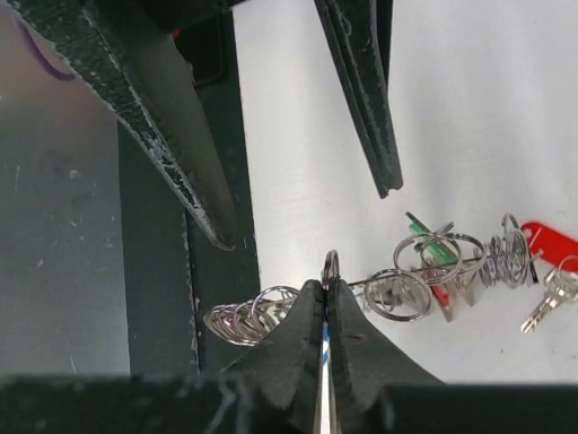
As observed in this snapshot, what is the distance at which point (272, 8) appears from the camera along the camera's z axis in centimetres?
42.4

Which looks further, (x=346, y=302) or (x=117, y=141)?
(x=117, y=141)

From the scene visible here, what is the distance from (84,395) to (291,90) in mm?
389

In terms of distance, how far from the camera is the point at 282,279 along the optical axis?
383 mm

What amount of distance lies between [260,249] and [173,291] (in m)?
0.085

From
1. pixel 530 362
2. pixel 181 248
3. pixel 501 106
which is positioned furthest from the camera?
pixel 181 248

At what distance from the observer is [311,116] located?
0.395 m

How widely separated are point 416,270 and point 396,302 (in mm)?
27

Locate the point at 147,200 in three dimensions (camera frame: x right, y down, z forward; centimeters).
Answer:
(-12.3, -1.4, 43.9)

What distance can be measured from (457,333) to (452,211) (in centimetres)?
8.7

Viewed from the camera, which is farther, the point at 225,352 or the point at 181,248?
the point at 181,248

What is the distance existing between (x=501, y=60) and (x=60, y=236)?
40.8cm

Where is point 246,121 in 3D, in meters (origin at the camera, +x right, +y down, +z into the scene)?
(-0.034, -0.080, 0.416)

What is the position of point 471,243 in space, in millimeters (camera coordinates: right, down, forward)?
(129, 19, 335)

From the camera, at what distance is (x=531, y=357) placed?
310 millimetres

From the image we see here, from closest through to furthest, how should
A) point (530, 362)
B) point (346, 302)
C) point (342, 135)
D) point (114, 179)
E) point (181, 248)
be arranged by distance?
point (346, 302) → point (530, 362) → point (342, 135) → point (181, 248) → point (114, 179)

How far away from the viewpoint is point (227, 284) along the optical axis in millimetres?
399

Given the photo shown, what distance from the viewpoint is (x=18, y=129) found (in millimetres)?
508

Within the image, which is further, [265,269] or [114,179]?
[114,179]

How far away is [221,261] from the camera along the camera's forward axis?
0.404 meters

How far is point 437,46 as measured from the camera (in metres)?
0.367

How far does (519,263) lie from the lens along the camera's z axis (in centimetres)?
32.0
